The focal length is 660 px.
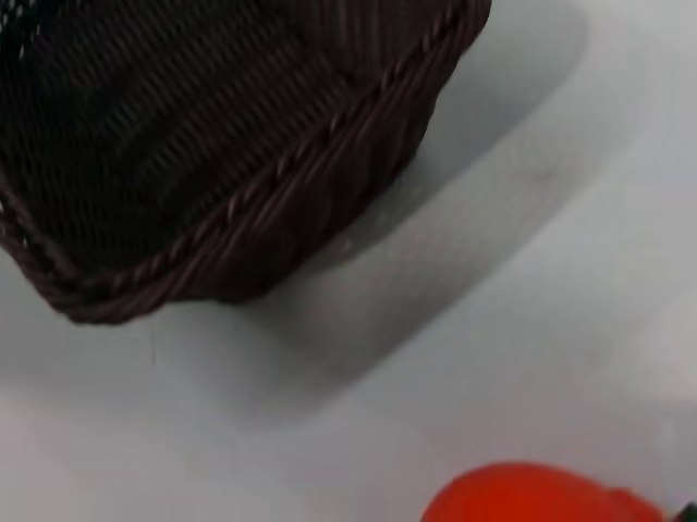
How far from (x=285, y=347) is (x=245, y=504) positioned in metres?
0.080

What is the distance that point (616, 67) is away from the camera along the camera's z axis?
0.365 meters

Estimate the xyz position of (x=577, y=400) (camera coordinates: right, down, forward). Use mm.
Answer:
(104, 65, 311)

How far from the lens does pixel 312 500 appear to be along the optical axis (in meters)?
0.322

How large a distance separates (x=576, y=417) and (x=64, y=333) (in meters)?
0.284

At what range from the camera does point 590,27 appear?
377 millimetres

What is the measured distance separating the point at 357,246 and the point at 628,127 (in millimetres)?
157

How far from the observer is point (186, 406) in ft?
1.160

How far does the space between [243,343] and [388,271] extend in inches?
3.46

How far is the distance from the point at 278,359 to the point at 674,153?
23.2 cm

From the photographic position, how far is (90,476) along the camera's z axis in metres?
0.351

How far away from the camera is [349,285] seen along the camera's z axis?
1.168 ft

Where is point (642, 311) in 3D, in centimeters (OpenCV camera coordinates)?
(13.7, 2.4, 31.9)

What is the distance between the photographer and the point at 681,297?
12.53 inches

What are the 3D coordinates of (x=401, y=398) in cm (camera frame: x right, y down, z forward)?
(2.3, 6.8, 32.9)

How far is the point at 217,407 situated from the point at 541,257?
0.611ft

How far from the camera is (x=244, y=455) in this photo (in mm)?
337

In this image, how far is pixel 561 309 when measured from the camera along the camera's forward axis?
32.7 centimetres
